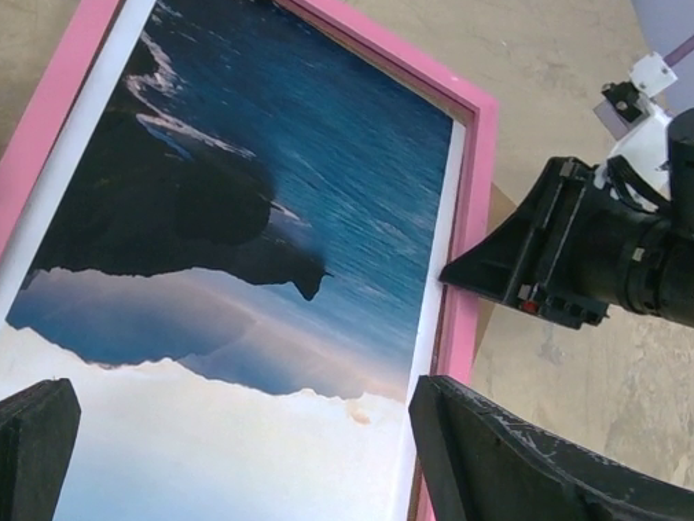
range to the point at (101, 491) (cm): 30
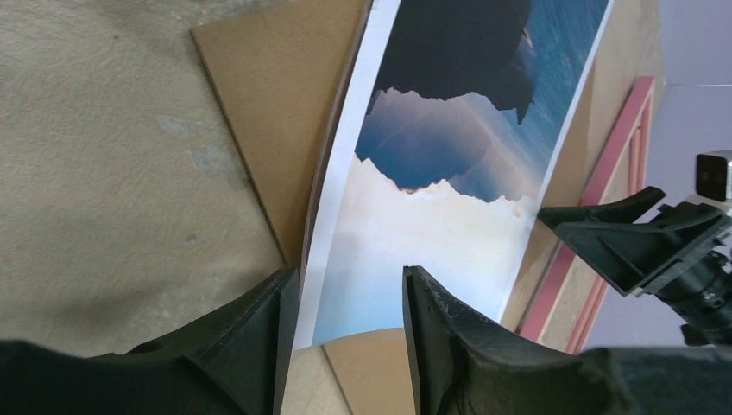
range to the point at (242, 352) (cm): 8
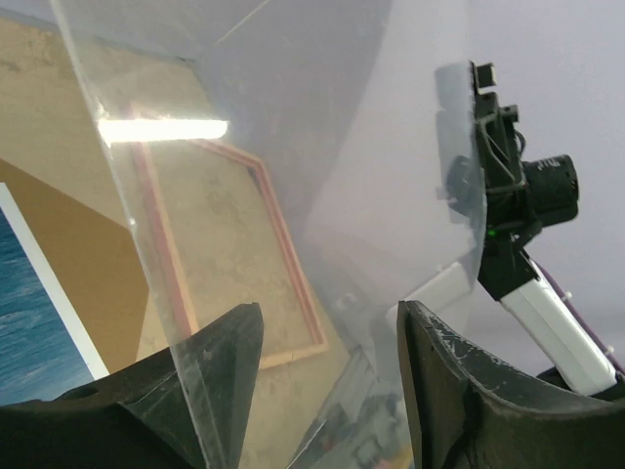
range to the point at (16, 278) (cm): 43
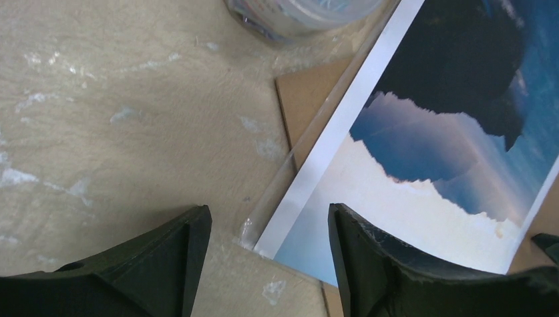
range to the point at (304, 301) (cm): 19
